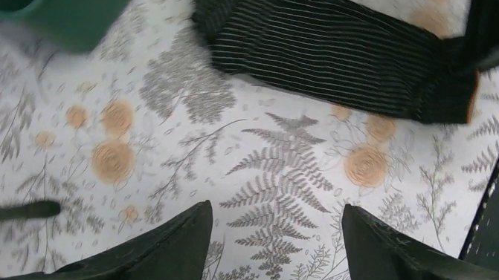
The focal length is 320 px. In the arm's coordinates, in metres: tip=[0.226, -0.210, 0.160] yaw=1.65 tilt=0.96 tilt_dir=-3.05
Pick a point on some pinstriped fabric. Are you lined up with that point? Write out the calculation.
Pinstriped fabric: at (320, 47)
Going straight down, the gripper lands at: (279, 207)
Gap right in the picture: about 0.036 m
Gap up in the picture: about 0.146 m
Picture right, in the arm's axes = (cos(yaw), sin(yaw)) = (cos(1.65), sin(1.65)) = (-0.079, 0.997)
Picture up, in the arm's axes = (-sin(yaw), cos(yaw)) = (-0.997, -0.079)
Move = gap right * picture right + gap up * picture up = 0.036 * (-0.079, 0.997) + 0.146 * (-0.997, -0.079) = (-0.148, 0.024) m
Goal = tip + move = (0.226, -0.210) + (-0.148, 0.024) = (0.078, -0.186) m
Length of the move = sqrt((-0.148)^2 + 0.024^2) = 0.150 m
Lined up (within 0.02 m)? 0.150 >= 0.02, so no
